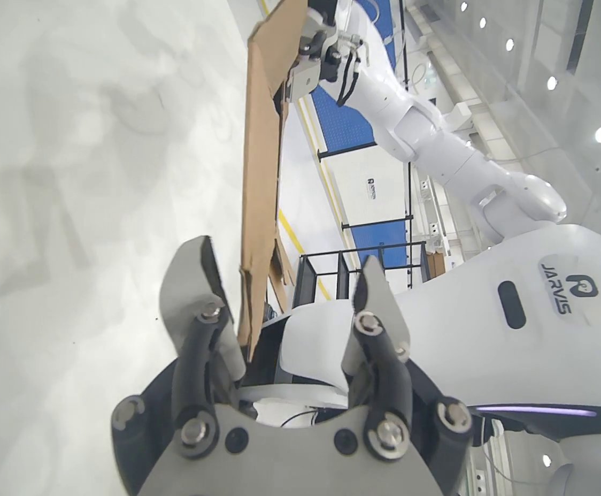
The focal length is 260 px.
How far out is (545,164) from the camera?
3.946 metres

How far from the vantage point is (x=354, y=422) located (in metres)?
0.061

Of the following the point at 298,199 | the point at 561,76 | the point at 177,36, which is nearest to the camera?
the point at 177,36

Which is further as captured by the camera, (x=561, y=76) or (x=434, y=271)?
(x=561, y=76)

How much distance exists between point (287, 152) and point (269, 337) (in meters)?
2.118

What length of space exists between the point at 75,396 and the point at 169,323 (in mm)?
185

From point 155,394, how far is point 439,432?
7.7 centimetres

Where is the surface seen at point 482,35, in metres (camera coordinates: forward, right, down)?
(4.596, 3.353, -3.922)

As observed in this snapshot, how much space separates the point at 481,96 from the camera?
495.9 centimetres

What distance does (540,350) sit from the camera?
291 mm

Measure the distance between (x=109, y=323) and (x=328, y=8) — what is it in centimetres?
38.1

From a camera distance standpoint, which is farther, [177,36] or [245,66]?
[245,66]

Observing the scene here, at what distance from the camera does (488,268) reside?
0.393 metres

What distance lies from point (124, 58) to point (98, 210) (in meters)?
0.175

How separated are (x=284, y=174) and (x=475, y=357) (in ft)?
7.202

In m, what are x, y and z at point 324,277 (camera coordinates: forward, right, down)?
(3.003, 0.277, 0.345)

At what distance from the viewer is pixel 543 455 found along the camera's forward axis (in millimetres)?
3438

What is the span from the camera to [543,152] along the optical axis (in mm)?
3957

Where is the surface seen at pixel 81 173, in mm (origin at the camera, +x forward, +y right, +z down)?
(211, -190, -66)

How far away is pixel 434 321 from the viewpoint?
414 mm

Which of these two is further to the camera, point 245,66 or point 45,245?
point 245,66

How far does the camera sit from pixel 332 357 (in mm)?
498

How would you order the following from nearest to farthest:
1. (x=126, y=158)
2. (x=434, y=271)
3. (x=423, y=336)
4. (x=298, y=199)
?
(x=126, y=158), (x=423, y=336), (x=434, y=271), (x=298, y=199)
